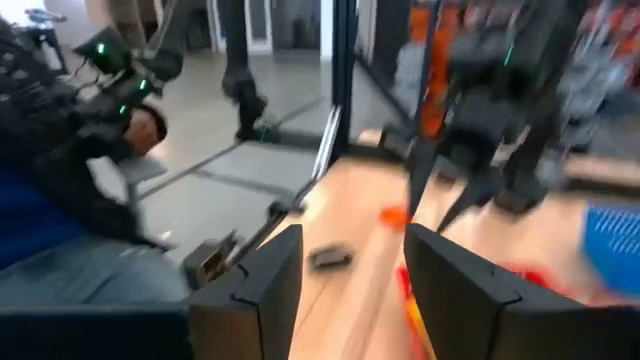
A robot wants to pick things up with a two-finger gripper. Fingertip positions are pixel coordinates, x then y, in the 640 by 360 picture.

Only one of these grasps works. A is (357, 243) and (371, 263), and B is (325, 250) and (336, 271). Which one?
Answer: B

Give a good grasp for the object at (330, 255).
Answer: [[326, 244], [357, 272]]

